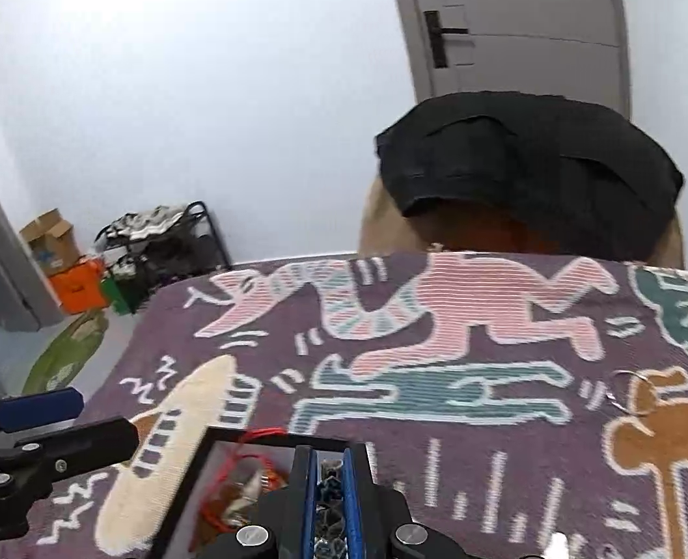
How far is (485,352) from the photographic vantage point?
0.34 meters

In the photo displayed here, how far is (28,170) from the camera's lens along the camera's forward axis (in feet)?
6.14

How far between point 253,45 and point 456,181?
1305mm

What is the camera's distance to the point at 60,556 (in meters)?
0.21

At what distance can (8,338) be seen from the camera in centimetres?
232.0

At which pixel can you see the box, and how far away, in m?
(191,494), 0.213 m

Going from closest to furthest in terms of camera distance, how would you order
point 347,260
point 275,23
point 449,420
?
point 449,420 < point 347,260 < point 275,23

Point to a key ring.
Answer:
(633, 386)

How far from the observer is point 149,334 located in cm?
45.4

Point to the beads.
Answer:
(332, 533)

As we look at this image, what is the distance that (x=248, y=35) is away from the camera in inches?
54.72

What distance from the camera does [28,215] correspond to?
6.686 ft

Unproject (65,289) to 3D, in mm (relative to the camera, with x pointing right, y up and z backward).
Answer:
(-1808, 16, -2173)

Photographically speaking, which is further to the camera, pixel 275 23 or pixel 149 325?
pixel 275 23

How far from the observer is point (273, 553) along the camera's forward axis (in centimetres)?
6.5

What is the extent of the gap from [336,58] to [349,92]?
15.3 cm

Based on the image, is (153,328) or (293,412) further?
(153,328)

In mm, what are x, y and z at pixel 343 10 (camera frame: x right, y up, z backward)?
(10, 1045, -1290)

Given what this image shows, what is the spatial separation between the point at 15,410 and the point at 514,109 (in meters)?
0.68

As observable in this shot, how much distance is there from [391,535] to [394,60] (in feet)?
5.26
